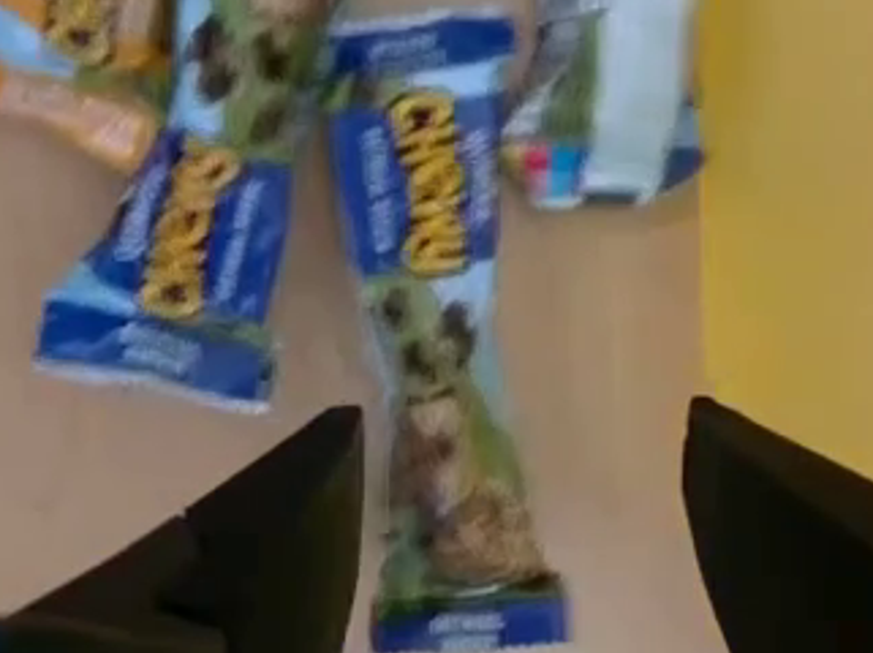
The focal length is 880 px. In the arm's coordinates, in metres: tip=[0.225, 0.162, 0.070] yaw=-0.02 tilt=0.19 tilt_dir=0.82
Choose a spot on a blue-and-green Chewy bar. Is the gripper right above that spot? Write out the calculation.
Blue-and-green Chewy bar: at (447, 338)
Going straight down, the gripper lands at: (456, 318)
Offset right in the image ≈ -0.001 m
Offset up in the image ≈ -0.003 m
Image right, in the arm's axes = (cos(yaw), sin(yaw)) = (cos(-0.02), sin(-0.02)) = (1.000, -0.020)
Image up, in the arm's axes = (-sin(yaw), cos(yaw)) = (0.020, 1.000)
Move = offset right × image right + offset up × image up = -0.001 × (1.000, -0.020) + (-0.003) × (0.020, 1.000) = (-0.001, -0.003) m
Target = tip + move = (0.225, 0.162) + (-0.001, -0.003) = (0.224, 0.159) m
Distance to move = √((-0.001)² + (-0.003)²) = 0.003 m
Lined up (within 0.02 m)? 0.003 < 0.02, so yes
